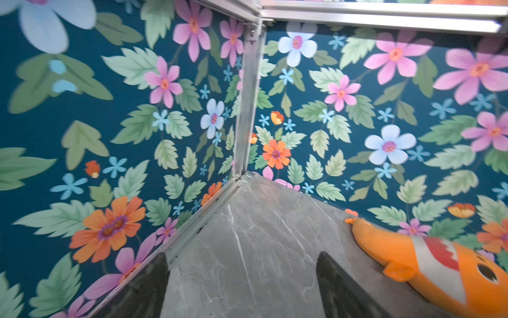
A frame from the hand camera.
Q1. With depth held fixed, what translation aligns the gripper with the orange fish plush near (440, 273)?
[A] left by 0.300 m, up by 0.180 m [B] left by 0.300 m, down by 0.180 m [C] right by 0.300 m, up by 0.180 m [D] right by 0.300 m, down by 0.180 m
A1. [D] right by 0.300 m, down by 0.180 m

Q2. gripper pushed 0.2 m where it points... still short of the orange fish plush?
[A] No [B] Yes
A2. [A] No

